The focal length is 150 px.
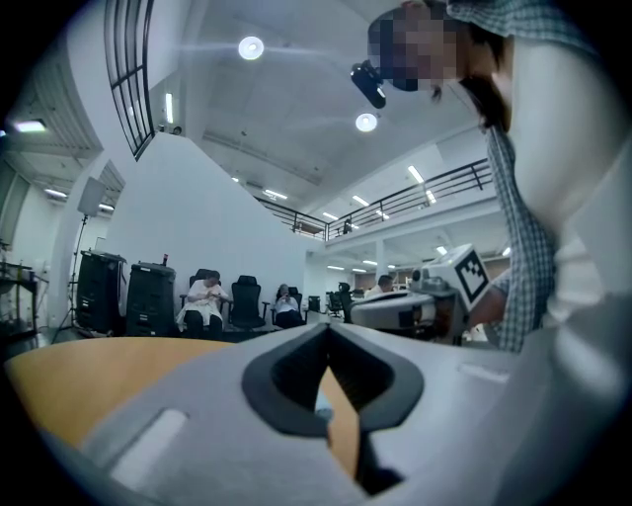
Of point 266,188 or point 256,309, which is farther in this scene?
point 266,188

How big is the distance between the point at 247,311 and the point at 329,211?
6429mm

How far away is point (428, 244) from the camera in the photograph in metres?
3.71

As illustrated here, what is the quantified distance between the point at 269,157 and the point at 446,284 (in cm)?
598.9

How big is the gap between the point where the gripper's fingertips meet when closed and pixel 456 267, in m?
0.17

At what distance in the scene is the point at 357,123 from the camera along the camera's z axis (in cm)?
264.3

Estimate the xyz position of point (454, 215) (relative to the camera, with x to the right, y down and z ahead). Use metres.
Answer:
(2.470, -0.654, 2.127)

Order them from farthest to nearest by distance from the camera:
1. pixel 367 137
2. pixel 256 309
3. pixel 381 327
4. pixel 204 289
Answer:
pixel 367 137
pixel 256 309
pixel 204 289
pixel 381 327

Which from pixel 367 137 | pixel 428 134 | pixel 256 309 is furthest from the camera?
pixel 367 137

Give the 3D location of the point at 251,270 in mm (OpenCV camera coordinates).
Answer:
(-1177, 323, 2419)

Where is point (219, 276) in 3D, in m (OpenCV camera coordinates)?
(-1.390, 0.343, 1.830)

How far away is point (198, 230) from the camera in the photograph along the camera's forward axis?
77.20 inches

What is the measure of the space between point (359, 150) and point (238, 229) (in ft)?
13.95

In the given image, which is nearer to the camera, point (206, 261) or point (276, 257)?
point (206, 261)

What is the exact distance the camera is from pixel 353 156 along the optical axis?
171.75 inches

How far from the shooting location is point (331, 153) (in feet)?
14.52

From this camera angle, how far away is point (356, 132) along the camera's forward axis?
11.679 feet

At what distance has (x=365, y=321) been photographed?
169 millimetres

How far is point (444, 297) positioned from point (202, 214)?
2.86 m

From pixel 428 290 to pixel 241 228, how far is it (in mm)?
2764

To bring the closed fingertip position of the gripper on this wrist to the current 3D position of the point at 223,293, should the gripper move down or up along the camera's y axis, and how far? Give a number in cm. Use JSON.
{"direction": "down", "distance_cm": 53.4}

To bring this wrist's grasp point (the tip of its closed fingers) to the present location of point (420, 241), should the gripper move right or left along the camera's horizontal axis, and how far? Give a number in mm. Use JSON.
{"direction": "right", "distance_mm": 2644}

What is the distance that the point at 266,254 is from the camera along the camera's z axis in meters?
2.65

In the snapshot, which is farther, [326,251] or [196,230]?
[326,251]

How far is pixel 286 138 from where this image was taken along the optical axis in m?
3.95

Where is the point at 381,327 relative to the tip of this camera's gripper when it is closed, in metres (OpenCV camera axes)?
(0.068, 0.040, 0.053)

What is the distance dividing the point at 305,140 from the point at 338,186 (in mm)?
1903
